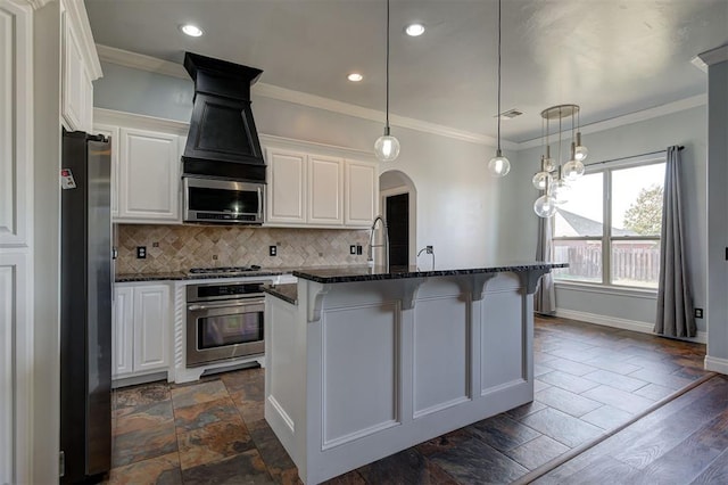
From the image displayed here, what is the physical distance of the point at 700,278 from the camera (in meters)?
4.45

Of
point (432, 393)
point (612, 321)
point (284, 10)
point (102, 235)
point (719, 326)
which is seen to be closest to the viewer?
point (102, 235)

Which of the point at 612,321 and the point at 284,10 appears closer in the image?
the point at 284,10

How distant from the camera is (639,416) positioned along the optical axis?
2.61m

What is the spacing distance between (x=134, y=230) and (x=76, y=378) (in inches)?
83.4

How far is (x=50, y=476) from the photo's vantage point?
1.67m

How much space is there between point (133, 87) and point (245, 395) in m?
2.98

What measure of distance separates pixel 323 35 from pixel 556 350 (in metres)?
3.97

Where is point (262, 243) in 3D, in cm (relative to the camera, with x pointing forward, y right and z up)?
(428, -115, -1)

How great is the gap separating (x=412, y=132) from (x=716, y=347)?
4.04 meters

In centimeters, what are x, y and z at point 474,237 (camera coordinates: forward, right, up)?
(609, 178, 8)

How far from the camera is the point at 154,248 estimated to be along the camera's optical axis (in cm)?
369

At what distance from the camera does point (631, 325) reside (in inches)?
201

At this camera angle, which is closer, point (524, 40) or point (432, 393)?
point (432, 393)

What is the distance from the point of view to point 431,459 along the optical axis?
210 centimetres

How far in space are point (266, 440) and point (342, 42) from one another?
10.2 ft

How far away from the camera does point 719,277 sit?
3.49 metres

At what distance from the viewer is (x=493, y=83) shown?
4.08m

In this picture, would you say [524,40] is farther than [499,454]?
Yes

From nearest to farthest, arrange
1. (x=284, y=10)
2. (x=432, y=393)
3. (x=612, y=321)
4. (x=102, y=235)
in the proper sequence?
(x=102, y=235) < (x=432, y=393) < (x=284, y=10) < (x=612, y=321)

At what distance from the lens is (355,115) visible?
4.82 metres

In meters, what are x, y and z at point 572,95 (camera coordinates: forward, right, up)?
(4.40, 2.42, 1.71)

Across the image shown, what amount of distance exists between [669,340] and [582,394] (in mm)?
2485
